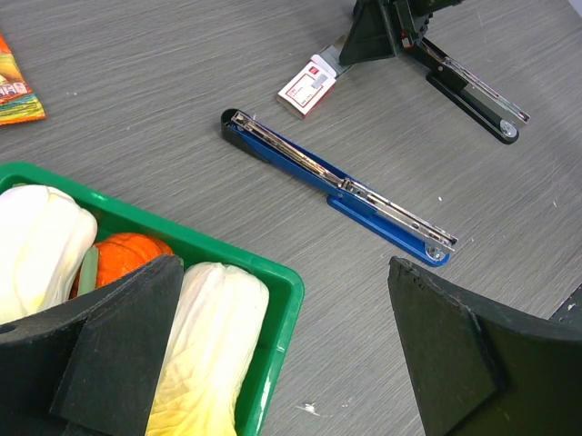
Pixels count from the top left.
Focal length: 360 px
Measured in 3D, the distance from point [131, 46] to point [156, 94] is 6.3 centimeters.
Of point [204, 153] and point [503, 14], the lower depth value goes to point [204, 153].
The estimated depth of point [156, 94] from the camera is 37.0 centimeters.
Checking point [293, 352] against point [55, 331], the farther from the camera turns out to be point [293, 352].
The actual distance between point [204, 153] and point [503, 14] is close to 55.7 centimeters.
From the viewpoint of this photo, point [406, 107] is 46.0 centimeters away.
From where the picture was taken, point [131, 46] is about 37.8 centimeters away.
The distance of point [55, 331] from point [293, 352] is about 28.2 centimeters.
